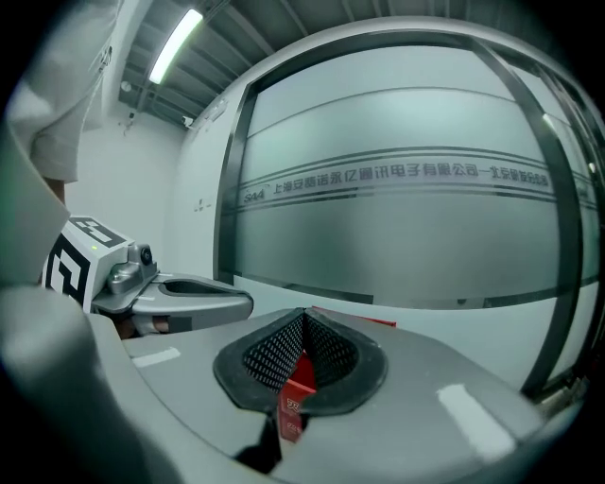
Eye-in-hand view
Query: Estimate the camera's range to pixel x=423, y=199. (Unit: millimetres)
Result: Roughly 234 millimetres from the viewpoint.
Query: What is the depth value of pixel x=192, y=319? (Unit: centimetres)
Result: It's roughly 7.9 centimetres from the lens.
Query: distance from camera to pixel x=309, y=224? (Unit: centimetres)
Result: That's 33.8 centimetres.
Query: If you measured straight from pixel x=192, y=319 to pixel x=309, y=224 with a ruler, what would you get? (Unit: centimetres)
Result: I'd say 29.1 centimetres.
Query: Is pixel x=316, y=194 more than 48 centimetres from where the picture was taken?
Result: no
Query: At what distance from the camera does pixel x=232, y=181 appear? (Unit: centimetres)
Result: Its depth is about 43.5 centimetres.
